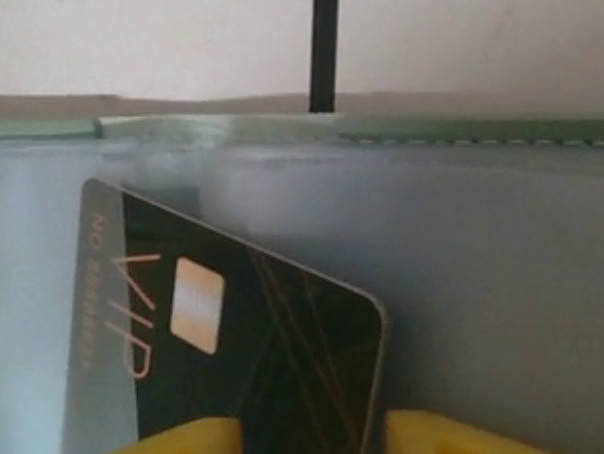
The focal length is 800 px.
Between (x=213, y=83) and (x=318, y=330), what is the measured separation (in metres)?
0.04

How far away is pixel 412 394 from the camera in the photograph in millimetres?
98

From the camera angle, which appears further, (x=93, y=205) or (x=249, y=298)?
(x=93, y=205)

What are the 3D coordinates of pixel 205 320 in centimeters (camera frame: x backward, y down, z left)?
(-11.0, 1.3, 1.3)

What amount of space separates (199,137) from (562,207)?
5.2 cm

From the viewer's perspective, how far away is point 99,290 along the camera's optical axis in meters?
0.12

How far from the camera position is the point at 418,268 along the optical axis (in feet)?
0.31

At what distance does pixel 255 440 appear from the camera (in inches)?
4.18

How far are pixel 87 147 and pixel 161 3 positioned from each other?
26 millimetres

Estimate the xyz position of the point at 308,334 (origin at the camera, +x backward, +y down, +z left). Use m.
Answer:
(-0.099, 0.013, -0.001)

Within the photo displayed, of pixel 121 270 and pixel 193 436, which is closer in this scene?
pixel 193 436

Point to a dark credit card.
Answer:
(255,320)

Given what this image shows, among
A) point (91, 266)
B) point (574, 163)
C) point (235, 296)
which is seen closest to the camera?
point (574, 163)

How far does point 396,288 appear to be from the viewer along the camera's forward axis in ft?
0.32

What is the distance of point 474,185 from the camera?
91 millimetres

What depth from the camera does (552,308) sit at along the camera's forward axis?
0.284ft

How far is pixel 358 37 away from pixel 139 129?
0.129 feet

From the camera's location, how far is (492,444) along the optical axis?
0.08 m
